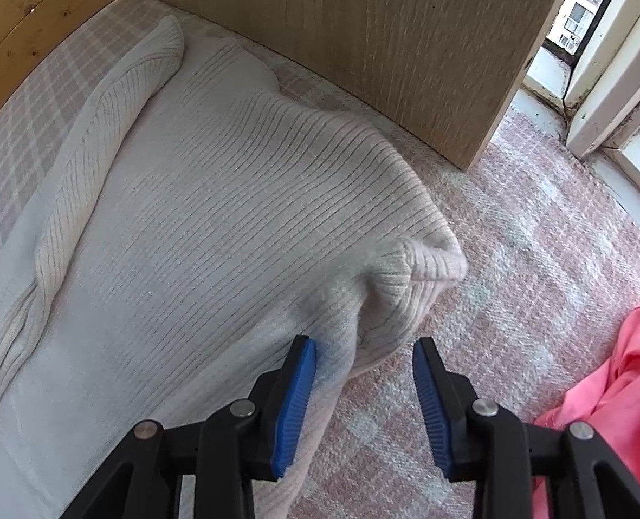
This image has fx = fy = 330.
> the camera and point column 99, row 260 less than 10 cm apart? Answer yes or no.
No
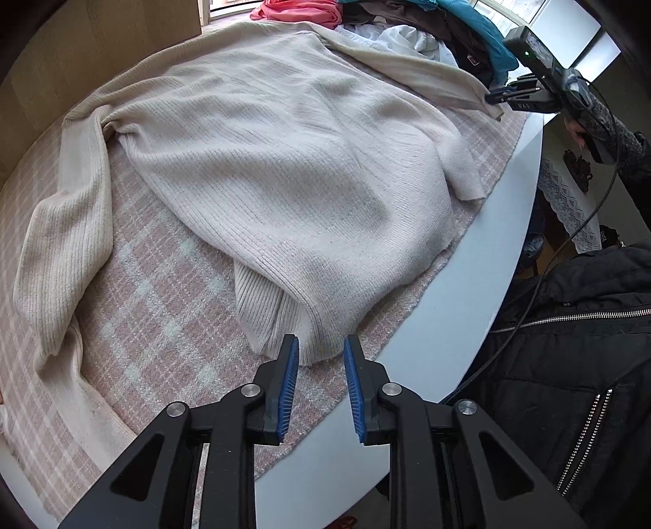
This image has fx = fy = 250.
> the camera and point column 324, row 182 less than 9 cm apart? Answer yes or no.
No
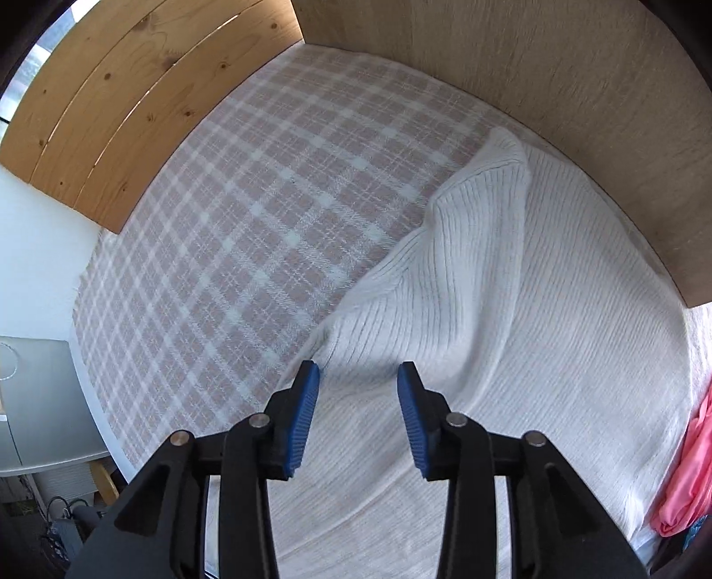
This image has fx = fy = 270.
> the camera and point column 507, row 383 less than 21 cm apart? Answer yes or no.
Yes
